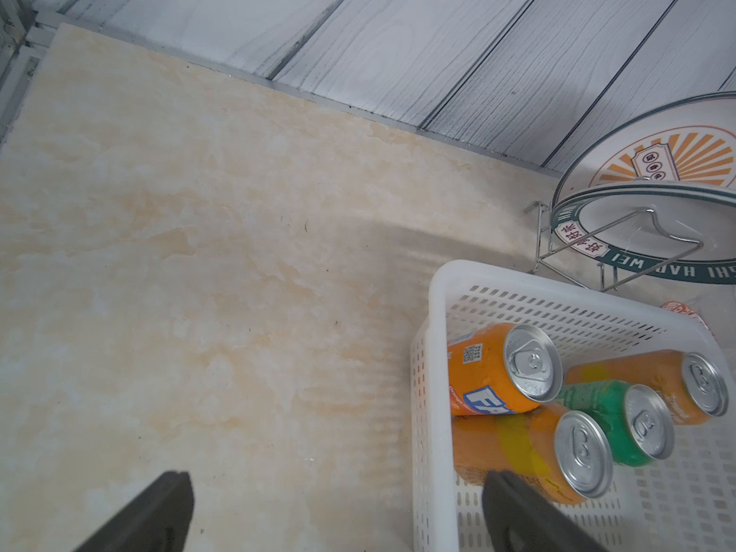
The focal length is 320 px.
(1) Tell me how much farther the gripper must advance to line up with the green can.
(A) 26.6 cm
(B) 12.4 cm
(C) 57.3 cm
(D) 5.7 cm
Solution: B
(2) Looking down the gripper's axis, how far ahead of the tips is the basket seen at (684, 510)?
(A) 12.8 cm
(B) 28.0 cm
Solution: A
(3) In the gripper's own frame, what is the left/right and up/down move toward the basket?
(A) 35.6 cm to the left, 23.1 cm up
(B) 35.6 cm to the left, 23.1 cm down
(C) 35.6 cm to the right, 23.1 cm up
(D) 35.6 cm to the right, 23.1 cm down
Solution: D
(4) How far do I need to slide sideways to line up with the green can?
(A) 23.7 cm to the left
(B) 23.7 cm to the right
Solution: B
